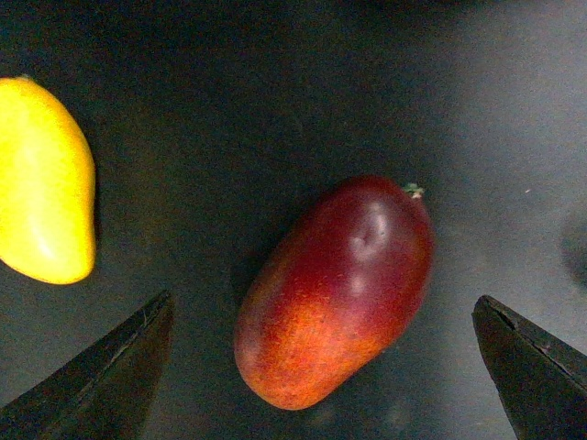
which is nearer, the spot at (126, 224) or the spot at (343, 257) the spot at (343, 257)
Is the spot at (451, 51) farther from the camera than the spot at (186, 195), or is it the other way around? the spot at (186, 195)
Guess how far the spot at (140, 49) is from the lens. 21.2 centimeters
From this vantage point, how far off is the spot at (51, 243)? 19.5 centimeters
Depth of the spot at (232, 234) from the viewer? 20.8 centimeters
